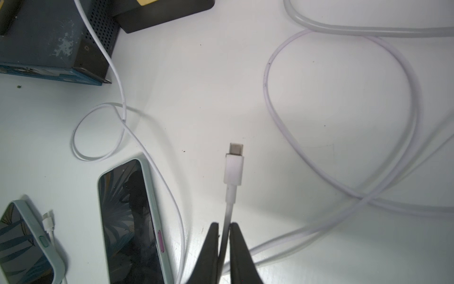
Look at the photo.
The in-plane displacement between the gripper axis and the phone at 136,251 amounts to ten centimetres left and ten centimetres down.
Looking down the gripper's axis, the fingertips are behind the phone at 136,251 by four centimetres.
